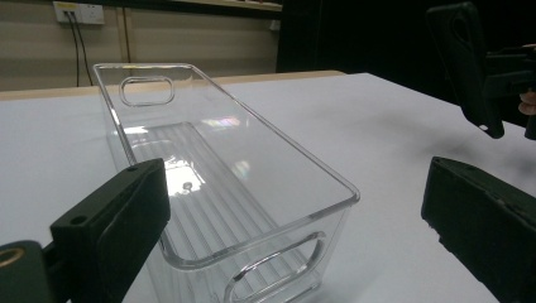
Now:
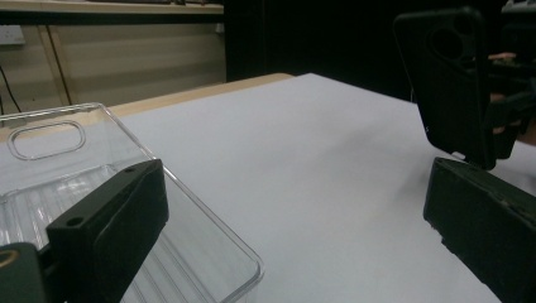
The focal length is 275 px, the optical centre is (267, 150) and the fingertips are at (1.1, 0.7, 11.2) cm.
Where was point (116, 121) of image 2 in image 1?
[209, 80]
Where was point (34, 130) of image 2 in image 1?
[138, 80]
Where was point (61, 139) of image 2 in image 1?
[156, 92]
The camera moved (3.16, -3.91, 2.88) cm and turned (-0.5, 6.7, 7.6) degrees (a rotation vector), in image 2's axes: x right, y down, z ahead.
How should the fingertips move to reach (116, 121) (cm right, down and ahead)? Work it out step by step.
Same point in image 1: (209, 80)
Lens distortion: small
With the camera's turn undone = (209, 80) rotated by (0.5, -6.7, -7.6) degrees = (165, 86)
Shift in x = 165 - 116 = 49 px
Pixels from centre = 165 - 267 = -102 px
Depth = (focal length × move right - pixels from centre × move ahead) / shift = (275 × 3.16 - (-102) × 2.88) / 49 = (869 - (-293.76)) / 49 = 1162.76 / 49 = 23.7 cm
Right of the camera = (x - centre x) × depth / focal length = (116 - 267) × 23.7 / 275 = -13.0 cm
Down from the camera = (y - centre y) × depth / focal length = (121 - 150) × 23.7 / 275 = -2.5 cm
From the fingertips = (right, down, depth) - fingertips = (-13.0, -2.5, 23.7) - (1.1, 0.7, 11.2) = (-14.1, -3.2, 12.5) cm
Between the fingers? no
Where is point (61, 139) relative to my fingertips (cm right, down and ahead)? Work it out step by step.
Same point in image 1: (156, 92)
Lens distortion: small
With the camera's turn undone = (156, 92) rotated by (0.5, -6.7, -7.6) degrees = (109, 104)
Shift in x = 109 - 61 = 48 px
Pixels from centre = 109 - 267 = -158 px
Depth = (focal length × move right - pixels from centre × move ahead) / shift = (275 × 3.16 - (-158) × 2.88) / 48 = (869 - (-455.04)) / 48 = 1324.04 / 48 = 27.6 cm
Right of the camera ≈ -21.0 cm
Down from the camera ≈ -1.1 cm
From the fingertips = (right, down, depth) - fingertips = (-21.0, -1.1, 27.6) - (1.1, 0.7, 11.2) = (-22.1, -1.8, 16.4) cm
Between the fingers? no
